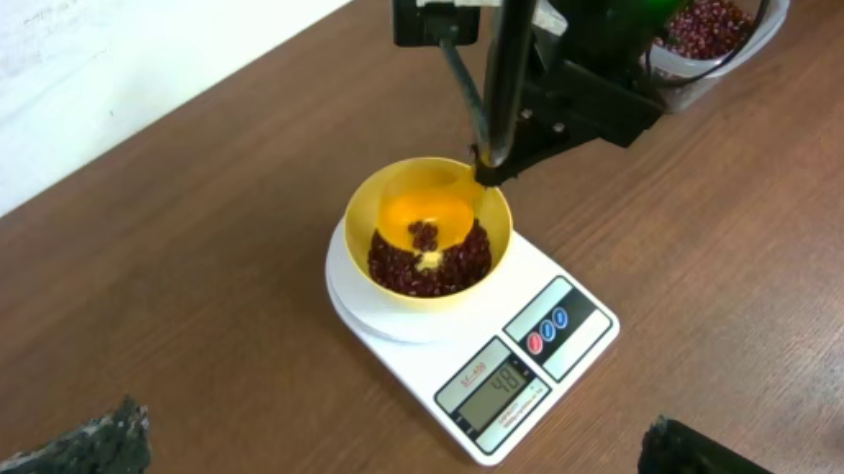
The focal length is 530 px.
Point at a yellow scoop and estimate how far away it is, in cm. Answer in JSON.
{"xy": [431, 194], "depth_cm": 36.7}
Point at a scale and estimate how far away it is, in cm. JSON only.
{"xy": [490, 358], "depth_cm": 39.0}
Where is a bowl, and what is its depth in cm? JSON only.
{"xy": [363, 207], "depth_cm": 40.0}
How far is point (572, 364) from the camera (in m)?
0.390
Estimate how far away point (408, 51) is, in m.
0.599
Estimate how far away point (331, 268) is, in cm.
42.0
